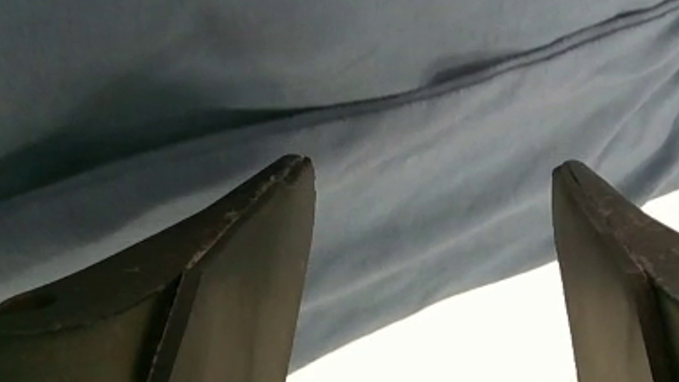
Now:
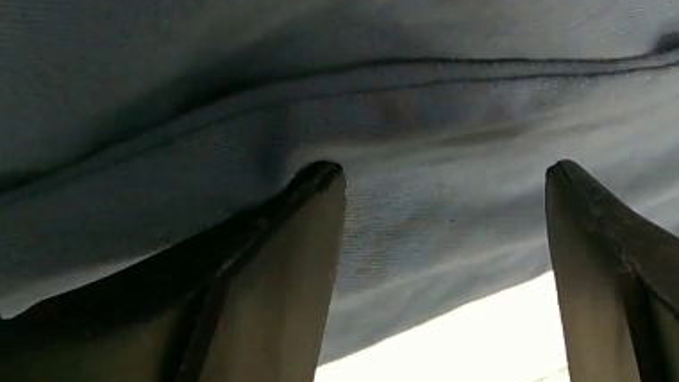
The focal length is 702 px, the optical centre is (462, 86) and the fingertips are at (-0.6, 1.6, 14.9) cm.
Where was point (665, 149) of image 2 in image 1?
[497, 170]
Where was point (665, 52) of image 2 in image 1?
[439, 84]
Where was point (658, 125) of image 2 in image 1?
[475, 149]
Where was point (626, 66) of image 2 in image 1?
[404, 99]
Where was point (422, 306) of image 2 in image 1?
[313, 348]
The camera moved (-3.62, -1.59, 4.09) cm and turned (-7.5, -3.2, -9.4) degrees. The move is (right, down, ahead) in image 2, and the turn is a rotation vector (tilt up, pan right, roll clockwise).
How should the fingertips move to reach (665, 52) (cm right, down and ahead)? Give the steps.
Match in image 1: (439, 84)
Lens distortion: small
With the camera's turn undone = (439, 84) rotated by (7.5, 3.2, 9.4) degrees = (486, -9)
Shift in x = 486 - 665 = -179 px
Pixels from centre = 486 - 462 = 24 px
Depth = (focal length · move right - pixels from centre · move ahead) / shift = (702 · (-3.62) - 24 · 4.09) / (-179) = (-2541.24 - 98.16) / (-179) = -2639.4 / (-179) = 14.7 cm
Right of the camera = (x - centre x) · depth / focal length = (665 - 462) · 14.7 / 702 = 4.3 cm
Down from the camera = (y - centre y) · depth / focal length = (52 - 86) · 14.7 / 702 = -0.7 cm
From the fingertips = (right, down, depth) - fingertips = (4.3, -0.7, 14.7) - (-0.6, 1.6, 14.9) = (4.9, -2.3, -0.2) cm
Between the fingers? no
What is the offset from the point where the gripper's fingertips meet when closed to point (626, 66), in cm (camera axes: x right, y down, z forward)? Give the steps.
Match in image 1: (404, 99)
Lens distortion: small
With the camera's turn undone = (404, 99) rotated by (7.5, 3.2, 9.4) degrees = (449, 1)
Shift in x = 449 - 626 = -177 px
Pixels from centre = 449 - 462 = -13 px
Depth = (focal length · move right - pixels from centre · move ahead) / shift = (702 · (-3.62) - (-13) · 4.09) / (-177) = (-2541.24 - (-53.17)) / (-177) = -2488.07 / (-177) = 14.1 cm
Right of the camera = (x - centre x) · depth / focal length = (626 - 462) · 14.1 / 702 = 3.3 cm
Down from the camera = (y - centre y) · depth / focal length = (66 - 86) · 14.1 / 702 = -0.4 cm
From the fingertips = (right, down, depth) - fingertips = (3.3, -0.4, 14.1) - (-0.6, 1.6, 14.9) = (3.9, -2.0, -0.8) cm
Between the fingers? no
